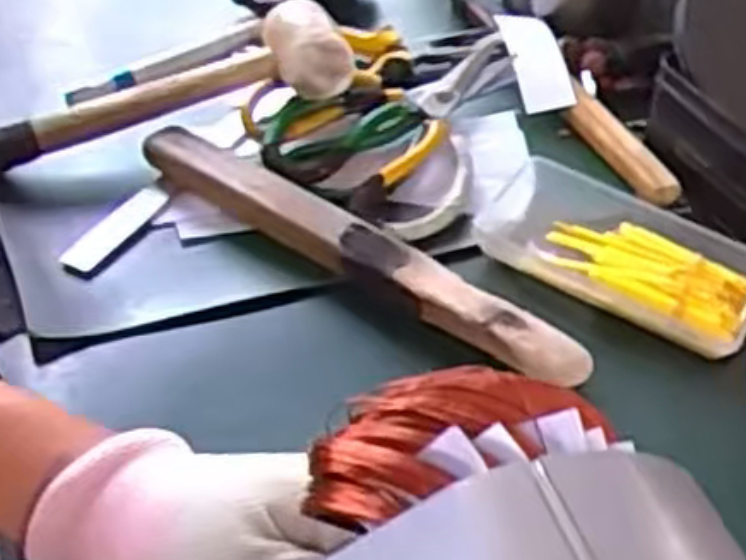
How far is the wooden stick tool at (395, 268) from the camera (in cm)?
60.1
